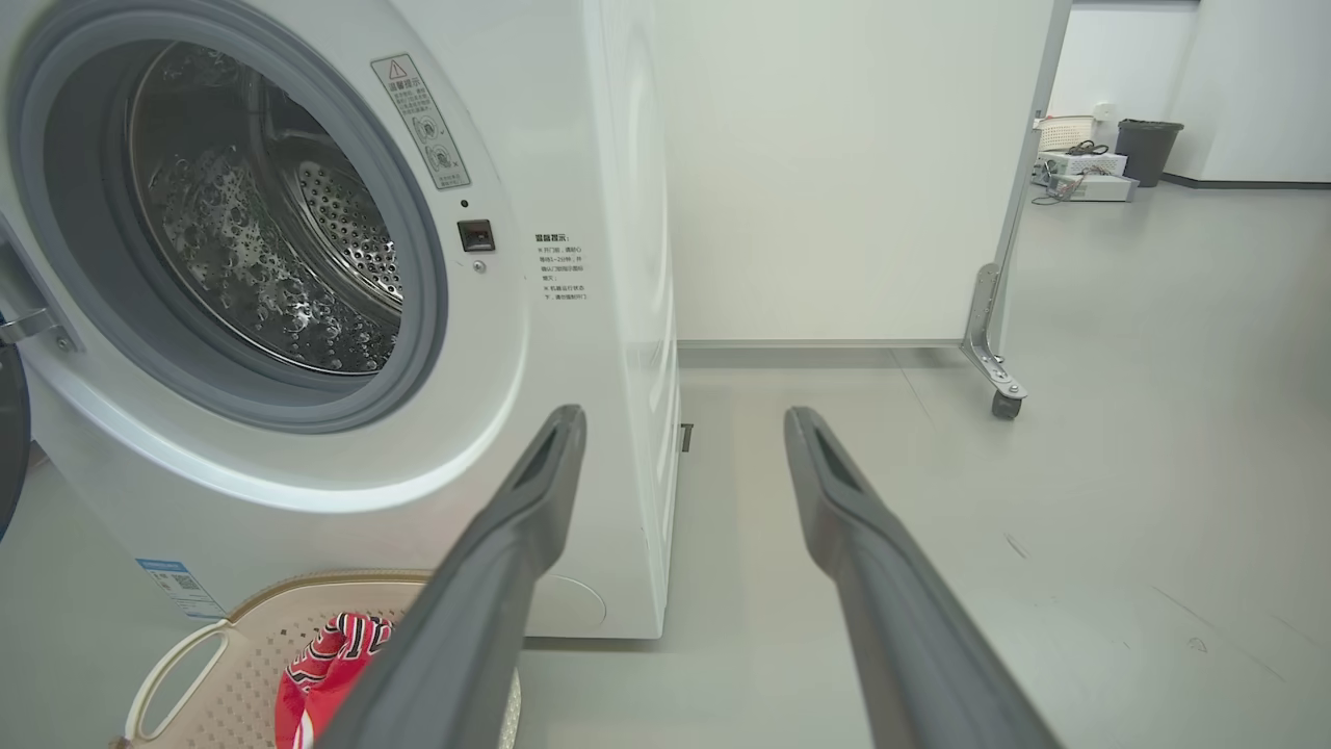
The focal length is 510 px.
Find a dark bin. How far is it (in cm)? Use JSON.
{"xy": [1147, 151], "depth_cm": 236.4}
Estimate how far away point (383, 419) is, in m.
0.394
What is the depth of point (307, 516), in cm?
43.5
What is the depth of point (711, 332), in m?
0.962
